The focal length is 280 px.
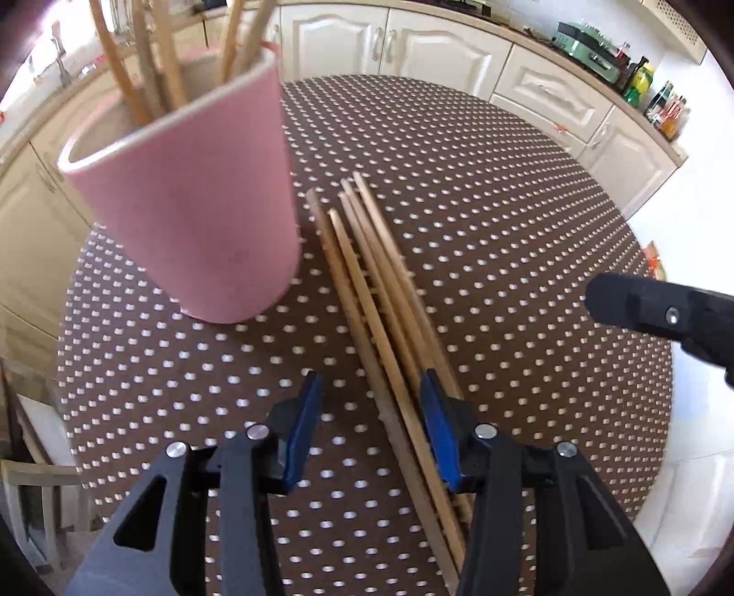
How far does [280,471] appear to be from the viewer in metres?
0.065

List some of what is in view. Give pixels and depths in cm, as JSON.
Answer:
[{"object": "loose chopsticks", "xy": [374, 315], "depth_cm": 13.1}, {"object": "round dotted table", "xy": [527, 220], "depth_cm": 17.6}]

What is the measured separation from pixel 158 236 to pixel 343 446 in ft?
0.347

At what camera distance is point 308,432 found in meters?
0.090

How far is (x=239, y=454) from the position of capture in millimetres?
65

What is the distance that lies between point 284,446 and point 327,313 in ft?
0.232

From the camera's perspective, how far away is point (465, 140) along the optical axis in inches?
8.34

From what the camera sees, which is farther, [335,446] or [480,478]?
[335,446]

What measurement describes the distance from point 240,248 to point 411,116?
0.216m

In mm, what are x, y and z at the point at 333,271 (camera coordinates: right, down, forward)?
(-18, -18, 141)

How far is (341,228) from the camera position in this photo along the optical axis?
0.151 metres

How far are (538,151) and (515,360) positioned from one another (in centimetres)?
24.0

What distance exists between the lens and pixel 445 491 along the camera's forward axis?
10.1cm

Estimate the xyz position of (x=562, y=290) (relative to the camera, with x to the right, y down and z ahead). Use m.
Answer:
(0.127, -0.010, 0.155)

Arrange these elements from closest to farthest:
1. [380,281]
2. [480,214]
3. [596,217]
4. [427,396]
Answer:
1. [427,396]
2. [380,281]
3. [480,214]
4. [596,217]

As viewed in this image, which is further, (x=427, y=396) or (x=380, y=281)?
(x=380, y=281)

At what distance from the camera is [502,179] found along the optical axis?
19.3cm

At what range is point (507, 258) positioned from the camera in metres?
0.157
